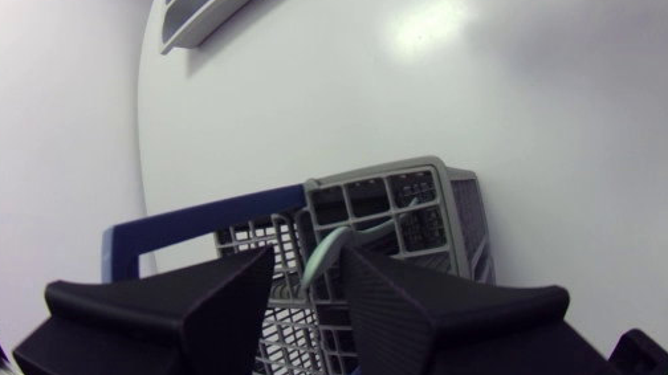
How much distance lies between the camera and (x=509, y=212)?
19.0 cm

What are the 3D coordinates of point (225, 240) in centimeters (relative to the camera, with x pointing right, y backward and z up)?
(-6.6, -17.6, -3.3)

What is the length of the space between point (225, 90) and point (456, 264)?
0.355m

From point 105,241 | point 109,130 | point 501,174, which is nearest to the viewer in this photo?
point 105,241

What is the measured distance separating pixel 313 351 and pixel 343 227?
0.073 meters

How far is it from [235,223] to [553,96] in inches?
8.53

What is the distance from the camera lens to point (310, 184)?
0.134 meters

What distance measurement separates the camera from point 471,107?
0.202 meters

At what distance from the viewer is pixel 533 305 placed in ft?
0.132

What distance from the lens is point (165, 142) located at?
1.540 feet

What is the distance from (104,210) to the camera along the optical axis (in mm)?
472

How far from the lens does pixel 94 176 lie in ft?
1.538

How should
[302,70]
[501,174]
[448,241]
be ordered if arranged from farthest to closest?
[302,70], [501,174], [448,241]

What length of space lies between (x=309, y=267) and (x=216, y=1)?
0.346 metres

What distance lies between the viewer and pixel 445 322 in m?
0.039

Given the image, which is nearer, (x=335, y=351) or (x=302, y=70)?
(x=335, y=351)

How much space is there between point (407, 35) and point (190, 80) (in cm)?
35.1

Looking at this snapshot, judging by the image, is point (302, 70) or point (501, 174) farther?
point (302, 70)

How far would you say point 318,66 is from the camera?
0.277m

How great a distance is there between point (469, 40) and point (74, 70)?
2.456 ft

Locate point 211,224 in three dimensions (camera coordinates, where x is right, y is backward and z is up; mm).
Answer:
(-41, -96, -13)

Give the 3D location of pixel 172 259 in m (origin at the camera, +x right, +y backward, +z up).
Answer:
(-0.283, -0.469, -0.131)

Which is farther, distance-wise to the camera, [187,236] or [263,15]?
[263,15]
